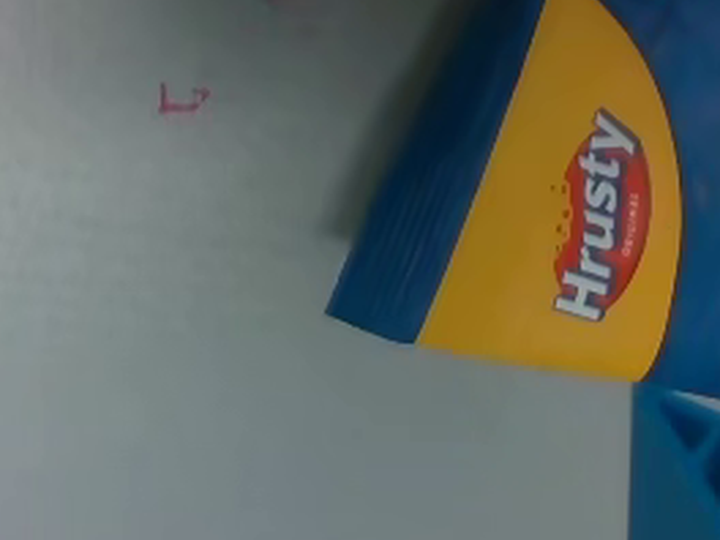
### At what distance from the camera does the spot at <544, 255> appear? Answer in mm.
In camera coordinates, the spot at <544, 255> has a depth of 313 mm.

### How far are the spot at <244, 263> and the spot at <110, 189> from each other? Answer in mm.
The spot at <110, 189> lies at a distance from the spot at <244, 263> of about 31 mm.

### Guess how far the spot at <105, 527> is from the lens. Answer in mm.
The spot at <105, 527> has a depth from the camera of 354 mm.

### How far away from the viewer does the spot at <538, 195> sit? Answer in mm.
The camera sees the spot at <538, 195> at a depth of 310 mm.

